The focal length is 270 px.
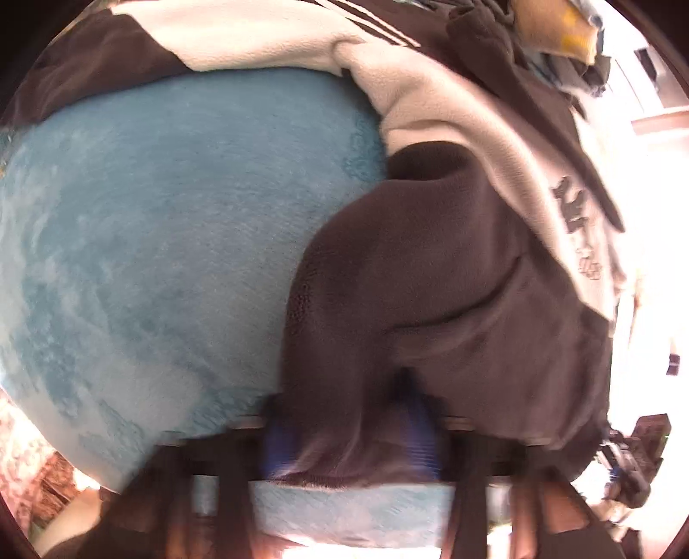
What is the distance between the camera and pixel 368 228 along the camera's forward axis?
11.8 centimetres

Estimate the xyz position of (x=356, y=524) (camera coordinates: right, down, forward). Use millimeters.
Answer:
(7, 192, 164)

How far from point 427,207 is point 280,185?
0.087 m

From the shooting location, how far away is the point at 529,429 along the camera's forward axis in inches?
7.11

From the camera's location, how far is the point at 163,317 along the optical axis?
0.134 metres

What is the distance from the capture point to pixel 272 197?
147mm

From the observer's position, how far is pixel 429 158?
0.437 feet

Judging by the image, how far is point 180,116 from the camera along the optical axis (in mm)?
121

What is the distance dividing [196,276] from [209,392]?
0.073m

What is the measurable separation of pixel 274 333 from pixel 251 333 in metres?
0.014

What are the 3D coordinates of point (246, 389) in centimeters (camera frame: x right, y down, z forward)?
(-6.4, 5.8, 15.1)

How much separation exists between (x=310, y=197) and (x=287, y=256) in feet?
0.129

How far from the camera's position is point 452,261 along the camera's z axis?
12.9 cm

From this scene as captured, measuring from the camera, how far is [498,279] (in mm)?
148

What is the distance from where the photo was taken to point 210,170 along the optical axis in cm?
13.3

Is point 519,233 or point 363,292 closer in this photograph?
point 363,292

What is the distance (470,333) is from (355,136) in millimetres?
147

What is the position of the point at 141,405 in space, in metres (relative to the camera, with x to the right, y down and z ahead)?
(-0.141, 0.073, 0.129)

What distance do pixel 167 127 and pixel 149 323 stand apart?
13.1 centimetres
